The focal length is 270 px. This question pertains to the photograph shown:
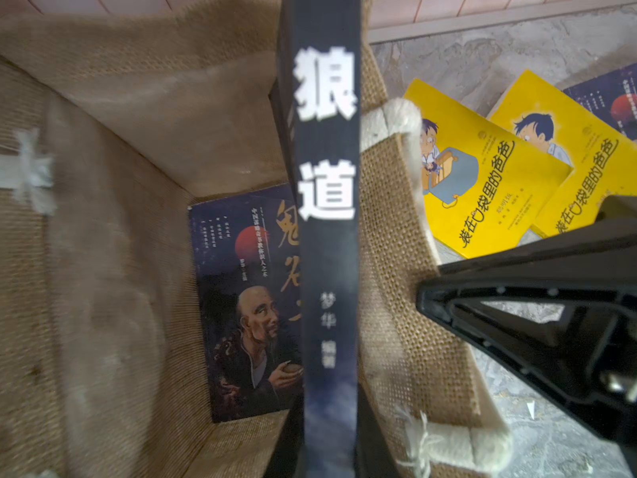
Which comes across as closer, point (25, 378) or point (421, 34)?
point (25, 378)

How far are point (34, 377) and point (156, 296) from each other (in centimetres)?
8.2

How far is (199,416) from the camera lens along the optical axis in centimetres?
24.0

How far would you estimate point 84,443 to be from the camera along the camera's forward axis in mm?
128

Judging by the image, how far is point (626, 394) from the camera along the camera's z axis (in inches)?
2.84

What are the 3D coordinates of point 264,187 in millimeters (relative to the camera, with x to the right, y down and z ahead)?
(-57, -51, 289)

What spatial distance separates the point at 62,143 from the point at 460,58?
1.470ft

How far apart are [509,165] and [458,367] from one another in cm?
29.6

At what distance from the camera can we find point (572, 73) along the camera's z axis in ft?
1.206

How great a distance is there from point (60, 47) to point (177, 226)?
0.484 feet

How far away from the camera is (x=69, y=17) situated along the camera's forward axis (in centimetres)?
12.3

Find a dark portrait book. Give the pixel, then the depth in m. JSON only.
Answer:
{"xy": [244, 311], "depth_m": 0.277}

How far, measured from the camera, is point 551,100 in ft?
1.076

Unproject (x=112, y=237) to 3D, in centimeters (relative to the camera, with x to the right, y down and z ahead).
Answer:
(-12.6, -0.1, 17.0)

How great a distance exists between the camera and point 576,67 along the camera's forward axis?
1.210ft

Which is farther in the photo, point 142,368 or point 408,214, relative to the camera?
point 142,368

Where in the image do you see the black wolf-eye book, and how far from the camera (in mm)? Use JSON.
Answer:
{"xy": [329, 208], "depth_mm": 51}

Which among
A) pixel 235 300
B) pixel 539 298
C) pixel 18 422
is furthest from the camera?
pixel 235 300

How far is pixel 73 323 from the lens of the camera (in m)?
0.140
